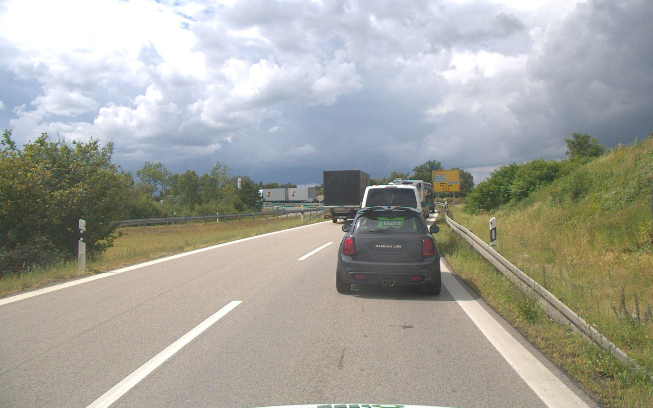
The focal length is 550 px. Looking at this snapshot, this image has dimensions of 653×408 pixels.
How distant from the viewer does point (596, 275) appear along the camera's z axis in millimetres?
10532

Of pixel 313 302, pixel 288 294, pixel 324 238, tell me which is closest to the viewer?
pixel 313 302

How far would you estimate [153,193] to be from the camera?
76.5 metres

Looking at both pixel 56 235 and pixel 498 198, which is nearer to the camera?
pixel 56 235

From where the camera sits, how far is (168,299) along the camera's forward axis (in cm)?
861

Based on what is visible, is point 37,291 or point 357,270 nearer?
point 357,270

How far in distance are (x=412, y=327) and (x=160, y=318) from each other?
3.22m

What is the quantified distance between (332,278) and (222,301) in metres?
3.15

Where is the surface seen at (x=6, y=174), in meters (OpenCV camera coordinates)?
(-9.95, -0.75, 16.80)

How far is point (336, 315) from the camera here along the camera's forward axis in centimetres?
749

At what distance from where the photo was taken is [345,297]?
8.84 m

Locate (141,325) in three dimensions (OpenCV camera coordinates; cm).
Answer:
(-235, 147, 679)

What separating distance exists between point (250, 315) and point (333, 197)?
26.9 m

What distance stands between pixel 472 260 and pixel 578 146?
5860cm

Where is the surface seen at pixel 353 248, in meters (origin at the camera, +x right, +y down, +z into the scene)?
(0.36, 0.73, 8.87)

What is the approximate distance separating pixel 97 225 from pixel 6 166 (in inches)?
192

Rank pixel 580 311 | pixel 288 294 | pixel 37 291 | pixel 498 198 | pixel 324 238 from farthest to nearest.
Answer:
pixel 498 198, pixel 324 238, pixel 37 291, pixel 288 294, pixel 580 311

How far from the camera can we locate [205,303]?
27.3 feet

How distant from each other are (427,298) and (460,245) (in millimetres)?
6325

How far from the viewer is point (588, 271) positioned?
11.4m

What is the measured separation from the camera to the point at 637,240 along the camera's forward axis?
53.1 feet

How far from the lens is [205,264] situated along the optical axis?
44.2 ft

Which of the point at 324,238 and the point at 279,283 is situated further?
the point at 324,238
